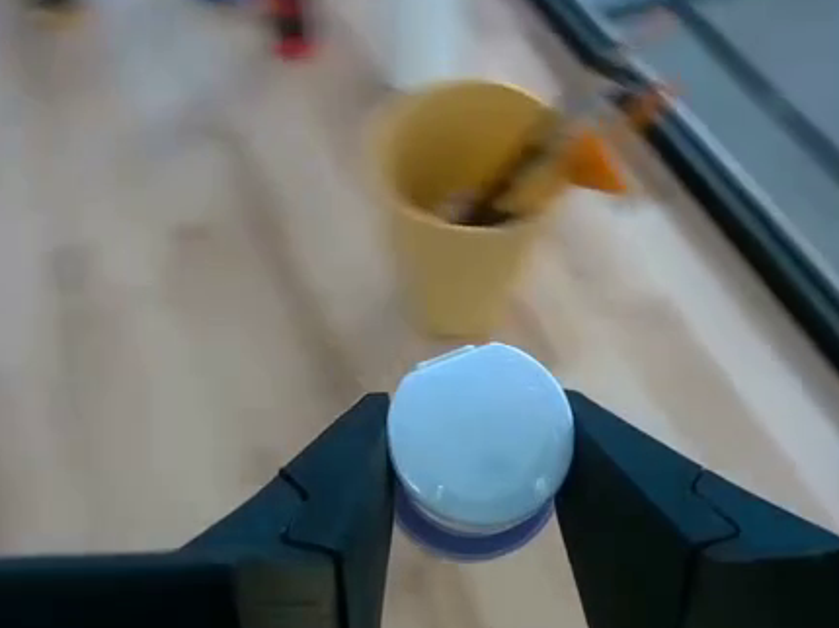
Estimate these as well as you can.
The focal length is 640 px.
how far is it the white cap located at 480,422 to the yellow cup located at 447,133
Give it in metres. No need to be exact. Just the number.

0.21

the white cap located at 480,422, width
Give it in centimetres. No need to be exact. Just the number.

3

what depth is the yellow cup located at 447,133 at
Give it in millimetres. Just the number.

280

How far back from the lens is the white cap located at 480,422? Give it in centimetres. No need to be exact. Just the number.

9

